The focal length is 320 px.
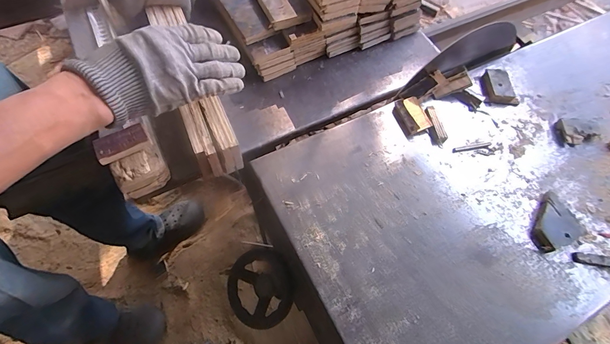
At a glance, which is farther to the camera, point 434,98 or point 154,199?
point 154,199

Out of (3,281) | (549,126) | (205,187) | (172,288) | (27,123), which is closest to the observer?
(27,123)

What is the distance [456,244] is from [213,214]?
2.944 feet

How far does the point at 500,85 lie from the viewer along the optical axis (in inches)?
21.51

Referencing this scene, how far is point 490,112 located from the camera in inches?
21.37

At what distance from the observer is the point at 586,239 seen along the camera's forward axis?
0.443 meters

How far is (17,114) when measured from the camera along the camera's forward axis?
0.863ft

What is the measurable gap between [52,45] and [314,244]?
5.797ft

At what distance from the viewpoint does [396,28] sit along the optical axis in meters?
0.576

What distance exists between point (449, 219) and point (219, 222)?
2.683 feet

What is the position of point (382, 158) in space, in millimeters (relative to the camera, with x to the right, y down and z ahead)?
(117, -21, 489)

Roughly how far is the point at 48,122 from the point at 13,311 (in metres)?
0.470

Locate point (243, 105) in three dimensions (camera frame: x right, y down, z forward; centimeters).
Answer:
(-9.7, -10.5, 51.1)

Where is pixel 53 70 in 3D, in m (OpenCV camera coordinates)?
(-1.178, -0.475, 1.510)

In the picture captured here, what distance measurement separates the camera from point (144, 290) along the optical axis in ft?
3.482

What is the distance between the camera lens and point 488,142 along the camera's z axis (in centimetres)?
51.1

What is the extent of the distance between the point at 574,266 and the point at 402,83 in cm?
35.5

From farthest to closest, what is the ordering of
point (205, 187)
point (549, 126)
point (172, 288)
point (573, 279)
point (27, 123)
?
point (205, 187) → point (172, 288) → point (549, 126) → point (573, 279) → point (27, 123)

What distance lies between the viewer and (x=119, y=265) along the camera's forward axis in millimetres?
1116

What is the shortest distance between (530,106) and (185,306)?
3.373 ft

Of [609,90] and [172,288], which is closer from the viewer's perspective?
[609,90]

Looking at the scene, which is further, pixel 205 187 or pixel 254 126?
pixel 205 187

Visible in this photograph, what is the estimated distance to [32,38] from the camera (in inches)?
61.17
